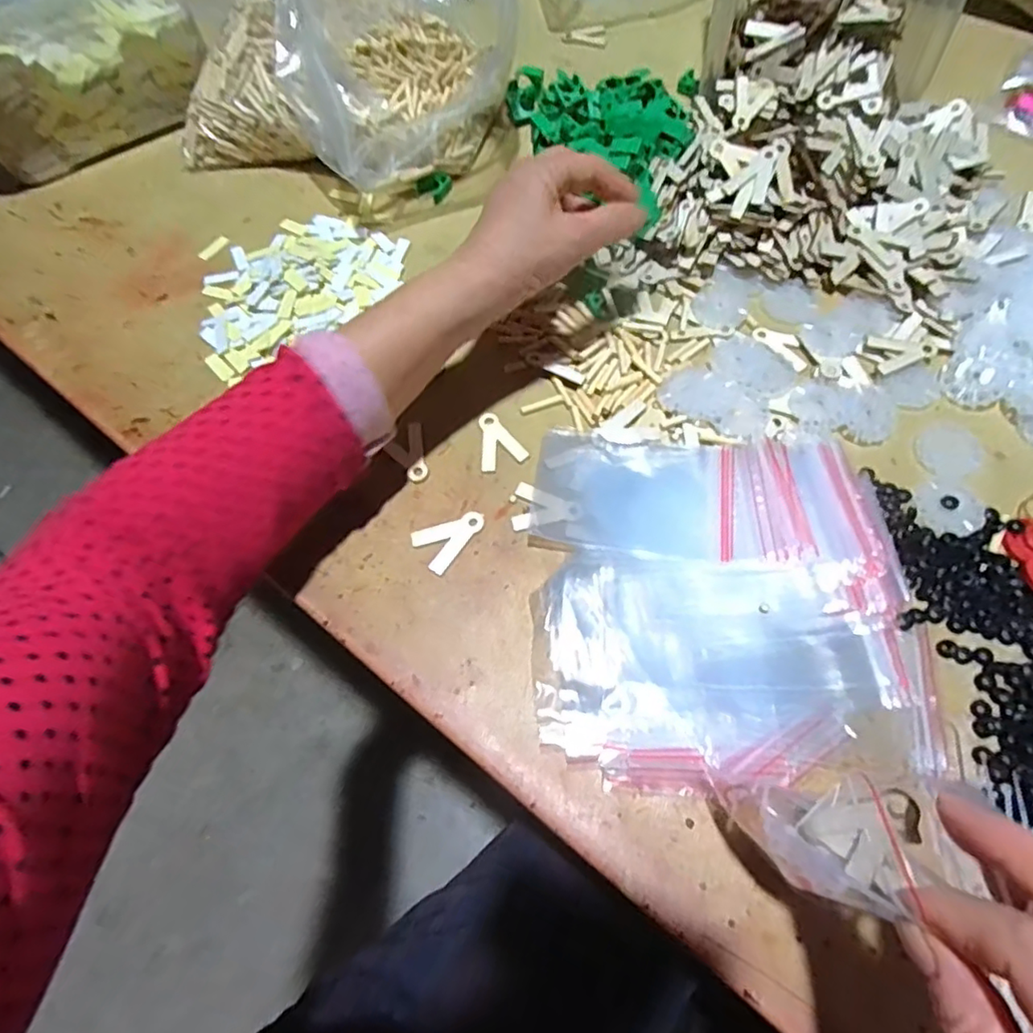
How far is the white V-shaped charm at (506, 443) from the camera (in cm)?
40.9
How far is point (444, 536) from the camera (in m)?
0.378
